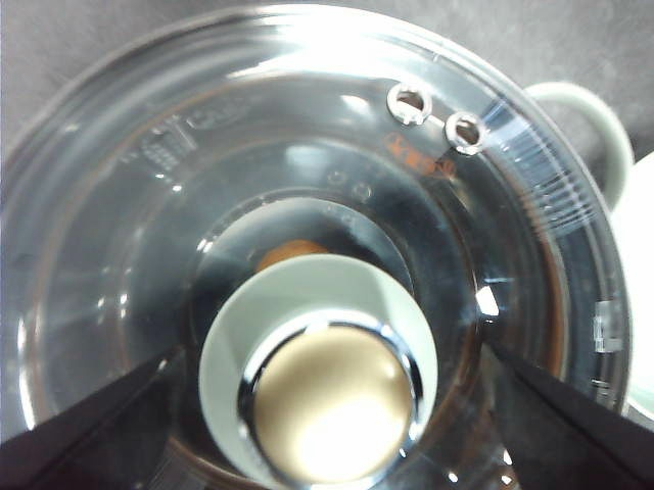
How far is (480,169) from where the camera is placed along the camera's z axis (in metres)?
0.19

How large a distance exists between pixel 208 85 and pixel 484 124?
0.10 m

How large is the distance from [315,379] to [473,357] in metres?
0.17

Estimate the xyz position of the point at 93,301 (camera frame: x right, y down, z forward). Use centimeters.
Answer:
(-11.1, 2.6, 20.9)

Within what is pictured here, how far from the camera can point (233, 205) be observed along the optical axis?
0.26 metres

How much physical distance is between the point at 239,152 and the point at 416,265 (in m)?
0.12

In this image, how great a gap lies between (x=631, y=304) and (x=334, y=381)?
130 mm

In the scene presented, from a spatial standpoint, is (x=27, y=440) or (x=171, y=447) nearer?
(x=27, y=440)

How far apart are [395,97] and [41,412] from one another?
0.18 meters

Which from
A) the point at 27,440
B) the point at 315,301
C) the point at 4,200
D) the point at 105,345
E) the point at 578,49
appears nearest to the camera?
the point at 27,440

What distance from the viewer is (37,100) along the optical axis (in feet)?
0.95

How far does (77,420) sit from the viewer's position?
0.09 m

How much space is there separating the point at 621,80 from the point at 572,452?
0.34m

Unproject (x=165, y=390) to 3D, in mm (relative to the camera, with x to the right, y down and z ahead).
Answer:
(-41, 34, 109)

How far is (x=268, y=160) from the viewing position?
0.24 m

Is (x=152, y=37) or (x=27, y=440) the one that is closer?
(x=27, y=440)

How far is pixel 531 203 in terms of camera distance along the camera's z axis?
0.640ft

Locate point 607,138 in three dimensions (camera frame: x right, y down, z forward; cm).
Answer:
(11.7, -4.7, 20.5)

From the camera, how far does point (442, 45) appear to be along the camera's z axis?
0.17 m

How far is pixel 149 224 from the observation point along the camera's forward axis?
0.735ft

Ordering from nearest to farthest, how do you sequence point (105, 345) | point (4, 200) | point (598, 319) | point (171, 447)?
point (4, 200) < point (598, 319) < point (105, 345) < point (171, 447)

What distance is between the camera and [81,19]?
11.51 inches

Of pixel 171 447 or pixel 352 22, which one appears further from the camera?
pixel 171 447
